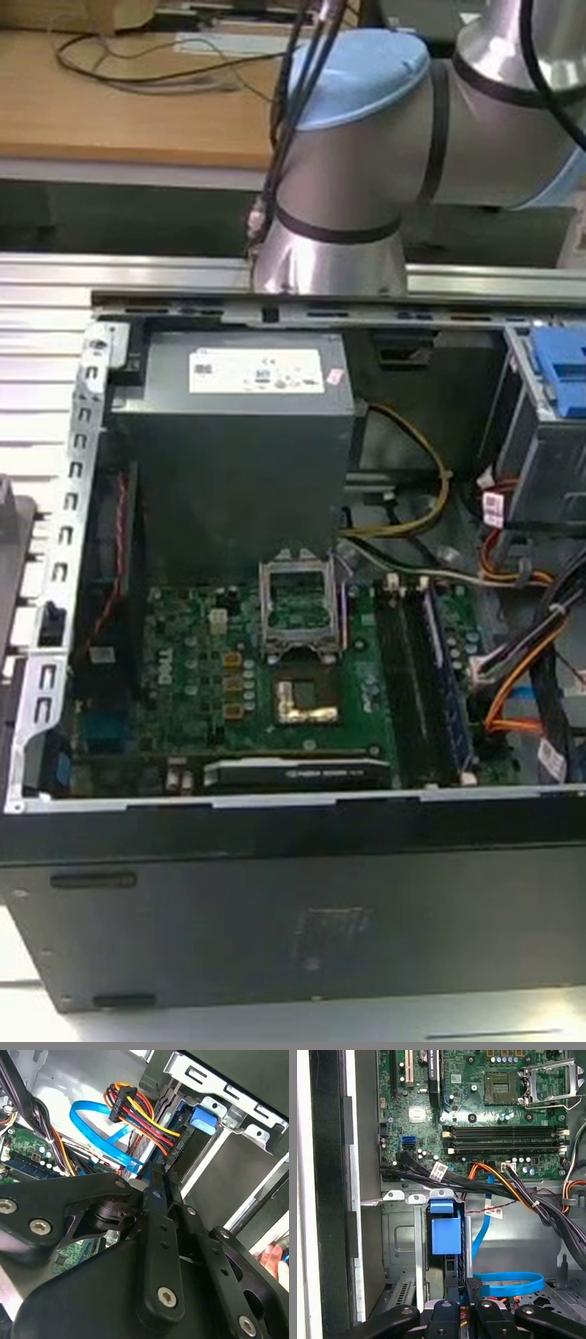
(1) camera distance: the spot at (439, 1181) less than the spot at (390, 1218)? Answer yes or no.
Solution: yes
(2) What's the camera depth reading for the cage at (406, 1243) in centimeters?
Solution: 32.7 cm
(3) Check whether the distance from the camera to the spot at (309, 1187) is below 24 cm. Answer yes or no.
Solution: no
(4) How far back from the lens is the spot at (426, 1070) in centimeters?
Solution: 30.6 cm
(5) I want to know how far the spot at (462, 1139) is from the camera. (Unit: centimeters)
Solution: 30.2 cm
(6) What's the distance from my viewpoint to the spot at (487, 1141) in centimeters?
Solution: 30.6 cm
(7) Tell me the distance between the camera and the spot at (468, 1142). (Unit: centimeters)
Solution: 30.5 cm
